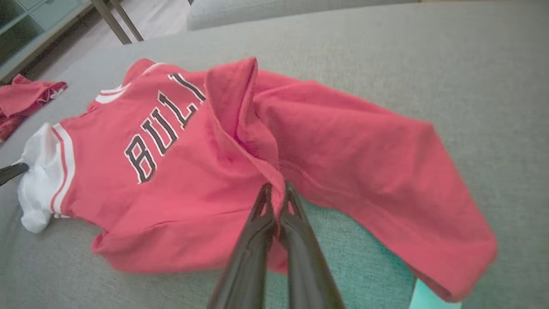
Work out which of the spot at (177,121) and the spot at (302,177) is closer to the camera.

the spot at (302,177)

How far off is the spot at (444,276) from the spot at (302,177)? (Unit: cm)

around 9.2cm

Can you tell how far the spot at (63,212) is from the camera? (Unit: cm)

around 19.5cm

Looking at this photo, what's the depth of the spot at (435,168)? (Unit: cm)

around 11.4cm

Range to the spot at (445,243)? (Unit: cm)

around 11.1cm

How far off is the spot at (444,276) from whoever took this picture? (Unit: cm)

around 10.0cm

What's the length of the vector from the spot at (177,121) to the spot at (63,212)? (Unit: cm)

around 14.0cm

